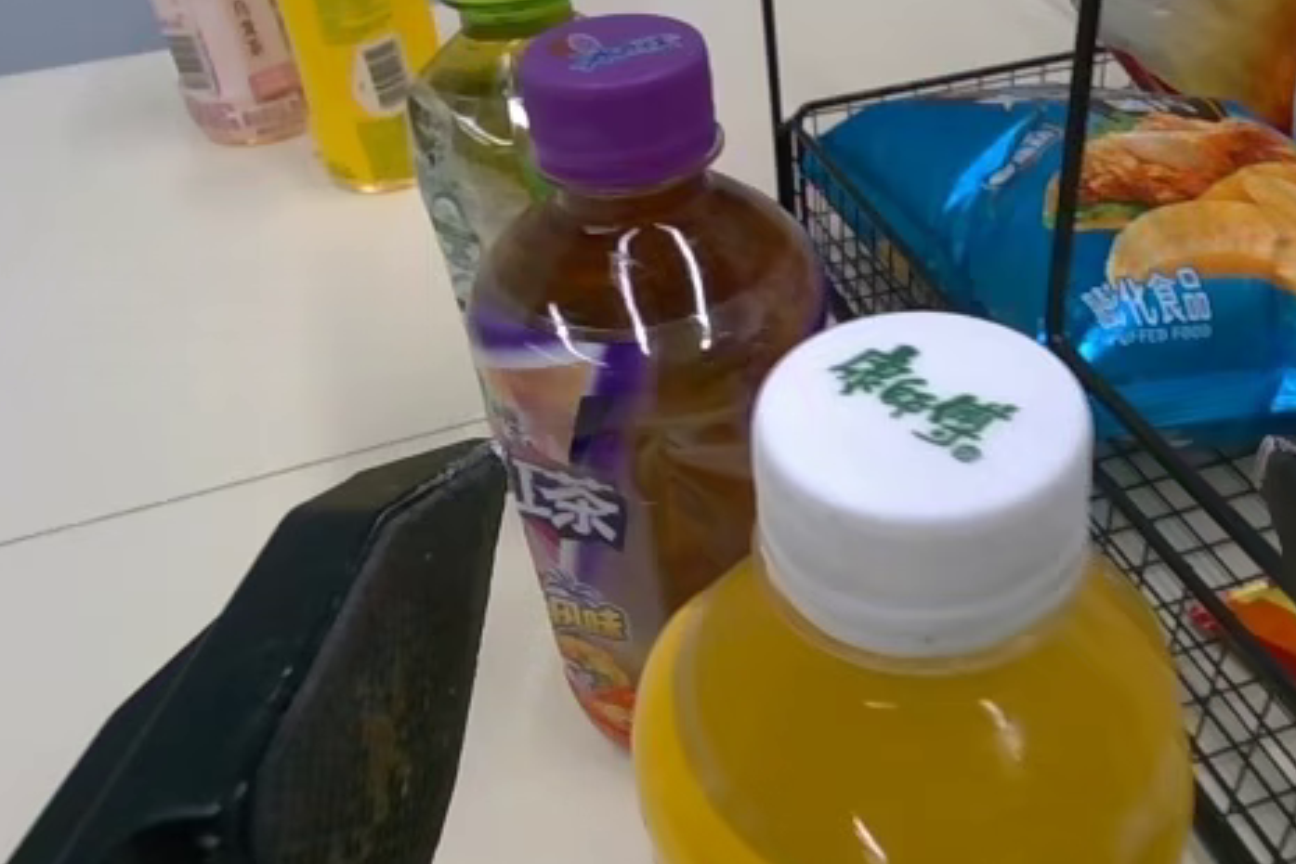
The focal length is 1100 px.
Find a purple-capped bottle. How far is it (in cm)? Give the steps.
Pixel: (631, 341)
Edge pixels: (491, 412), (820, 315)
Size in pixels = √((820 − 491)² + (412 − 315)²) = 343 px
True size ≈ 5.7 cm
Depth = focal length × true size / size in pixels = 1100 × 5.7 / 343 = 18.3 cm
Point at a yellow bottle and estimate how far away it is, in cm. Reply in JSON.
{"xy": [915, 790], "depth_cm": 10.0}
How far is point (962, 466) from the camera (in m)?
0.09
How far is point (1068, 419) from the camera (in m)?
0.09
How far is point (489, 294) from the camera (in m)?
0.18
